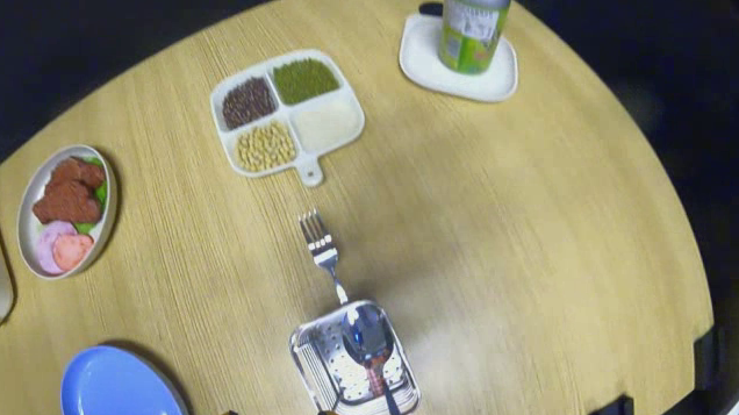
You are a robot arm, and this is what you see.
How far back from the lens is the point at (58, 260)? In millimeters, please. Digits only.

362

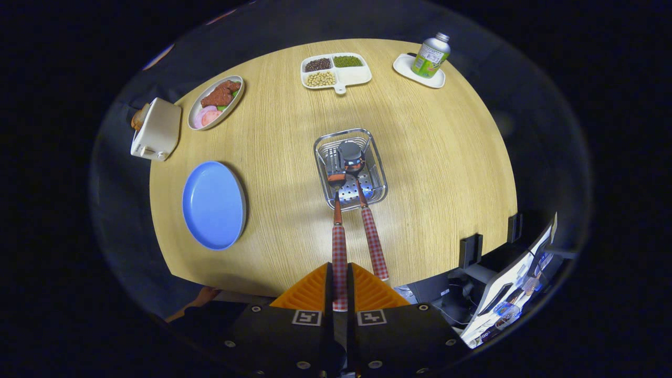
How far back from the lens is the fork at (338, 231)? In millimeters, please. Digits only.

149

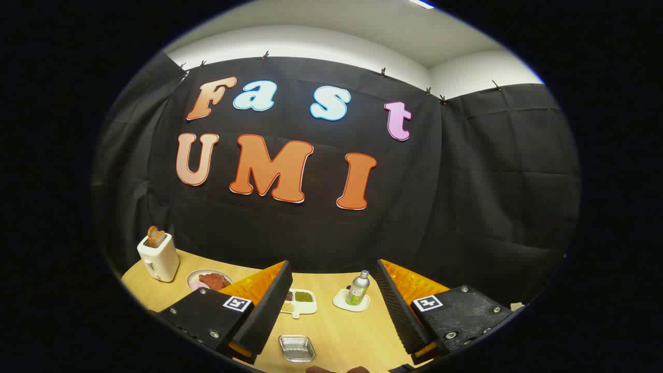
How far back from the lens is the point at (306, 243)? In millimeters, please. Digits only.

784

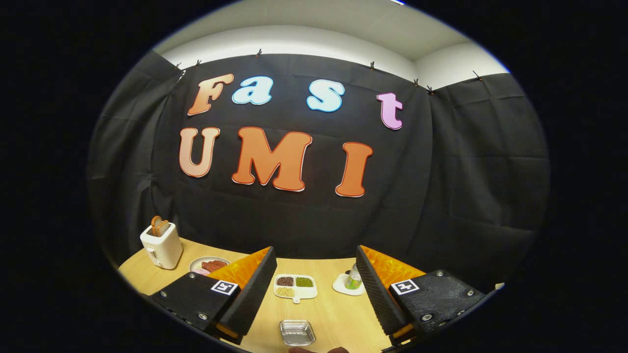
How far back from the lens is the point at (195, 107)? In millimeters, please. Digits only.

602

